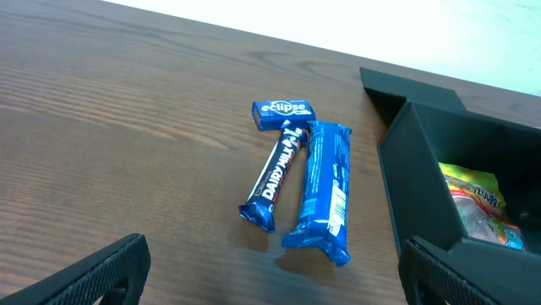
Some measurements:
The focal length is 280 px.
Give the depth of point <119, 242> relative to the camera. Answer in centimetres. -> Around 8.4 centimetres.
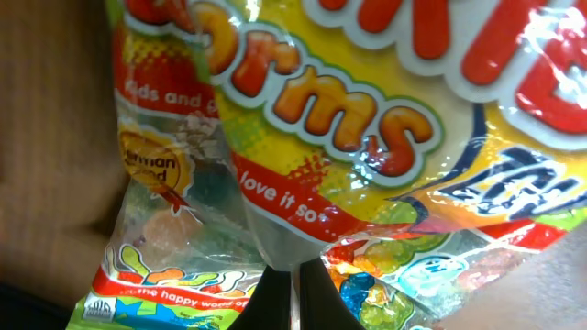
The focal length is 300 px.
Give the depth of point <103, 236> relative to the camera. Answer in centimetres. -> Around 11.9 centimetres.
